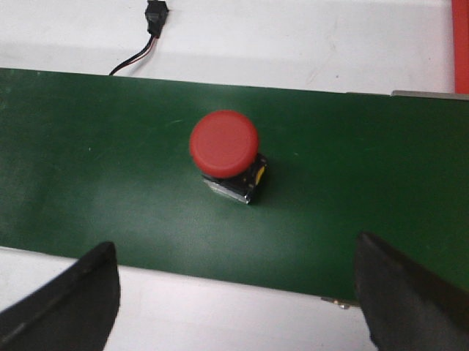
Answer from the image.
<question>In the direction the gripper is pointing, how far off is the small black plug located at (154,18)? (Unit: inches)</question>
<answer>12.7 inches.</answer>
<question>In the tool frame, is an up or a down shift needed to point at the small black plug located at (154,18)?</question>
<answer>Up.</answer>
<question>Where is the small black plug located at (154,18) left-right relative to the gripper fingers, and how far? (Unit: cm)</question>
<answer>Left: 8.9 centimetres.</answer>
